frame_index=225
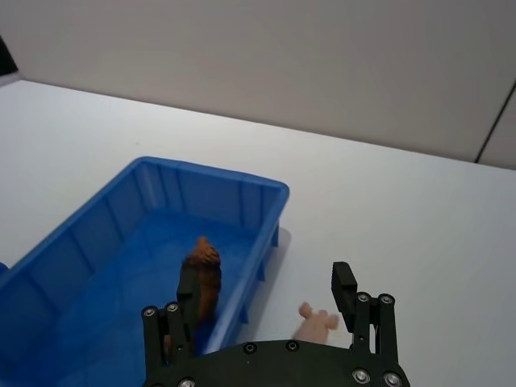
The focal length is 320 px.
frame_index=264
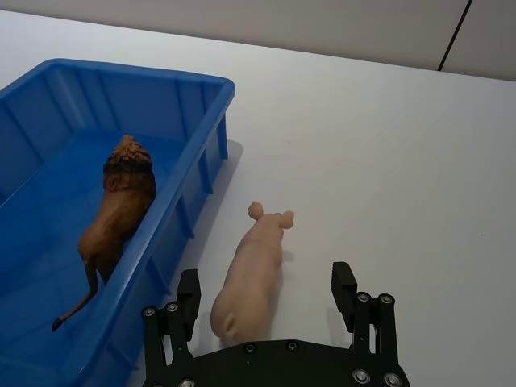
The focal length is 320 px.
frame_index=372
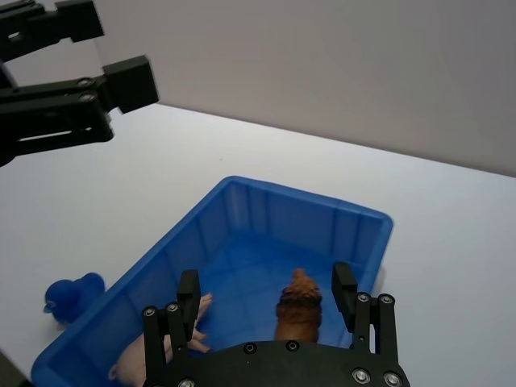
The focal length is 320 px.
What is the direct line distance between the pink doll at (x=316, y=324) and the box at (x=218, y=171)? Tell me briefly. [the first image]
Looks like 0.178 meters.

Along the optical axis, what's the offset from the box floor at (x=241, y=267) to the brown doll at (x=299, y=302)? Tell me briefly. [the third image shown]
Depth difference is -0.106 meters.

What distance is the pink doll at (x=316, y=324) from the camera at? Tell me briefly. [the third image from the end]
Approximately 0.231 meters.

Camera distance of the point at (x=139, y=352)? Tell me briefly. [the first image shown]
Maybe 0.259 meters.

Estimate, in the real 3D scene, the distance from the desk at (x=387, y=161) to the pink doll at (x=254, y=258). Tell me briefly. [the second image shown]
~0.193 meters

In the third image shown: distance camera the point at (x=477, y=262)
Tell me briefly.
It's 0.318 meters away.

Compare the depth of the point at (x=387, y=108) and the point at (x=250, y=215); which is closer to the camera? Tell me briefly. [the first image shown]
The point at (x=250, y=215) is closest.

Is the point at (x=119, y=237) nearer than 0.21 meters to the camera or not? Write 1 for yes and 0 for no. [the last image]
0

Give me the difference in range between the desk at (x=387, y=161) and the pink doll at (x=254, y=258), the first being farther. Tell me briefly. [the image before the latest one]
Approximately 0.128 meters.

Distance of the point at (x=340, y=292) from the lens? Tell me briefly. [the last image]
It's roughly 0.161 meters from the lens.

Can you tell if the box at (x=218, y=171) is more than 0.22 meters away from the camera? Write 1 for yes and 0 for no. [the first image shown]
1

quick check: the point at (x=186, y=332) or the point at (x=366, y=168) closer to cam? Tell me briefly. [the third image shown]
Closer: the point at (x=186, y=332)

